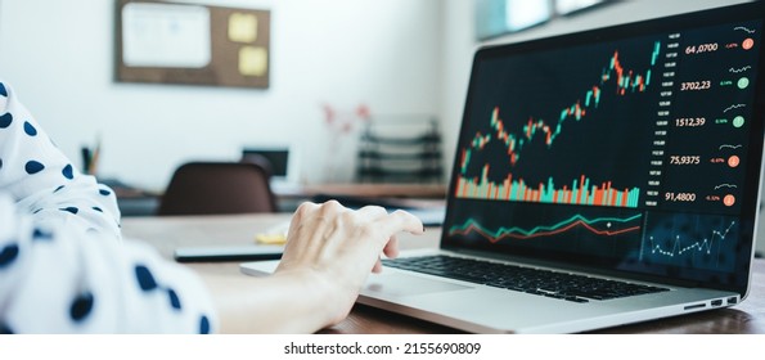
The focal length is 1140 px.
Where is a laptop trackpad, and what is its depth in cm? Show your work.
Pixel: (408, 284)
Endpoints: (367, 283), (469, 287)
Apparent span = sqrt((469 - 367)^2 + (287 - 283)^2) = 102 px
Real span ≈ 7.7 cm
Depth = focal length * real span / apparent span = 1140 * 7.7 / 102 = 86.1 cm
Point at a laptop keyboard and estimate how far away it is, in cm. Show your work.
Pixel: (522, 278)
Endpoints: (386, 260), (666, 288)
Apparent span = sqrt((666 - 386)^2 + (288 - 260)^2) = 281 px
Real span ≈ 21.5 cm
Depth = focal length * real span / apparent span = 1140 * 21.5 / 281 = 87.2 cm
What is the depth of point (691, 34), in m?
0.906
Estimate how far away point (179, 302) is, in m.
0.633
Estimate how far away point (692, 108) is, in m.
0.882
